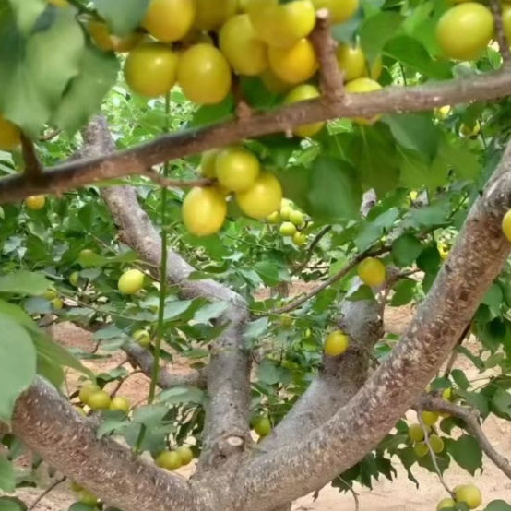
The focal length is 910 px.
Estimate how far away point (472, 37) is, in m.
0.541
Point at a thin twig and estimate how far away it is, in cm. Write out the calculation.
Position in the image: (327, 58)
Edges: (319, 10), (334, 101)
Span in pixels = sqrt((334 - 319)^2 + (101 - 10)^2) = 92 px
True span ≈ 5.3 cm
Depth = focal length * true span / span in pixels = 910 * 5.3 / 92 = 52.4 cm
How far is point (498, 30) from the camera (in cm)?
54.3
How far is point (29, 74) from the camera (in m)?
0.521
